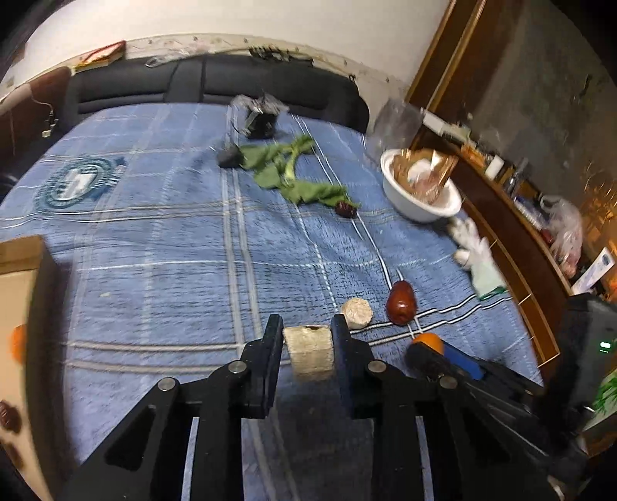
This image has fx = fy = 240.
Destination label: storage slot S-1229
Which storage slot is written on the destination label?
S-1229
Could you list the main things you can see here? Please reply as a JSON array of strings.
["black gripper", "small pale object between the gripper fingers", "blue striped cloth", "white bowl with brown contents", "green leaf-like object", "reddish-brown oval object", "small round cream object", "orange round object", "tan container at the left edge", "black padded seat or cushion", "cluttered wooden shelf"]
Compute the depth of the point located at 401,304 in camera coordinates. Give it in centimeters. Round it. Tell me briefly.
About 20 centimetres.
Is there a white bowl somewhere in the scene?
Yes, there is.
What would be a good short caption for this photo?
A black gripper holds a small pale object above a cloth-covered surface with assorted items on it.
